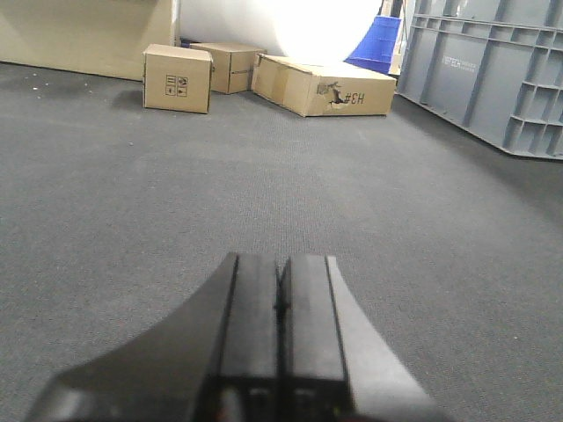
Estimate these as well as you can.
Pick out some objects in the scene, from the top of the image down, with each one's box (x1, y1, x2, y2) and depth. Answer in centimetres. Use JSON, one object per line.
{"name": "brown cardboard box", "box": [0, 0, 179, 80], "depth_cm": 96.4}
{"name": "white cylindrical object", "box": [180, 0, 382, 64], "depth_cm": 110.5}
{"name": "gray plastic crate", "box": [398, 15, 563, 160], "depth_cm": 83.8}
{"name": "blue plastic bin", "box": [346, 16, 401, 74], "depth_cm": 137.8}
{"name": "brown cardboard box", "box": [190, 43, 266, 94], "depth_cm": 98.7}
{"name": "brown cardboard box", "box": [143, 44, 212, 113], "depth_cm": 77.6}
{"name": "brown cardboard box", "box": [252, 55, 396, 116], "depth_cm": 91.9}

